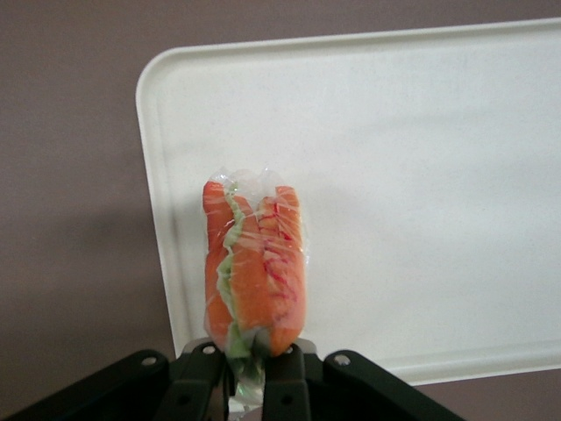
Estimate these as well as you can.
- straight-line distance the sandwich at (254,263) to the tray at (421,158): 0.179 meters.
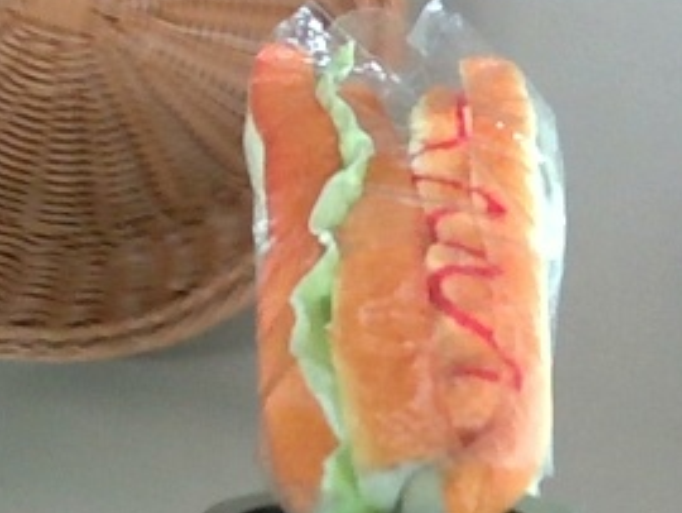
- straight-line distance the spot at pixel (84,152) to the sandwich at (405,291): 0.349 meters.
